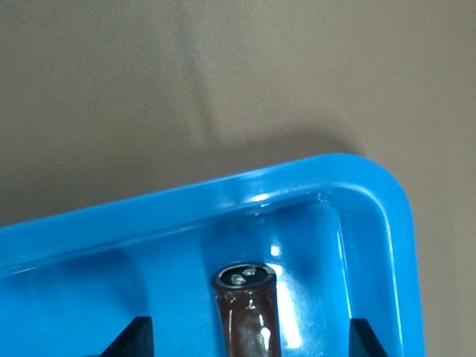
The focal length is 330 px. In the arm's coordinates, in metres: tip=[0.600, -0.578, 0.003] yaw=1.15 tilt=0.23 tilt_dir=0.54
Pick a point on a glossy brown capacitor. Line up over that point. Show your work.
Glossy brown capacitor: pixel (250, 344)
Spot straight below the gripper: (251, 336)
Error right in the picture ≈ -0.003 m
Error up in the picture ≈ 0.009 m, ignoring height (the point only appears below the landing spot because of the viewpoint)
Picture right, in the arm's axes = (cos(yaw), sin(yaw)) = (cos(1.15), sin(1.15)) = (0.408, 0.913)
Picture up, in the arm's axes = (-sin(yaw), cos(yaw)) = (-0.913, 0.408)
Move = error right × picture right + error up × picture up = -0.003 × (0.408, 0.913) + 0.009 × (-0.913, 0.408) = (-0.009, 0.001) m
Goal = tip + move = (0.600, -0.578) + (-0.009, 0.001) = (0.591, -0.577) m
Distance to move = √((-0.009)² + 0.001²) = 0.009 m
Lined up before the move (within 0.02 m)? 0.009 < 0.02, so yes
